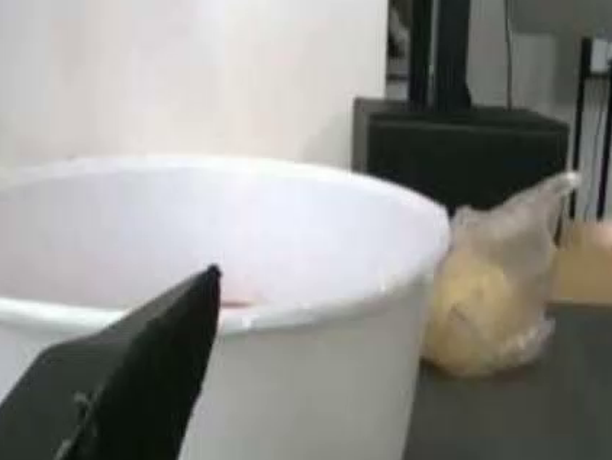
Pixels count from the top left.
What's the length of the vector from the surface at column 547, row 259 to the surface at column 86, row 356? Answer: 38.1 cm
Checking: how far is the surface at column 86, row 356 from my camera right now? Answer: 9.8 cm
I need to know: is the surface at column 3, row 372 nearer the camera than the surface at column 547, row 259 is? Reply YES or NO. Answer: YES
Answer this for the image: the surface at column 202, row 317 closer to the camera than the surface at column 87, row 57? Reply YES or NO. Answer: YES
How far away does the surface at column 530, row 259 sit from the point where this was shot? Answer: 42.5 cm
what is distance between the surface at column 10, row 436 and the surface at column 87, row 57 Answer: 78.5 cm
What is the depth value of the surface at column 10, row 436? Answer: 8.7 cm
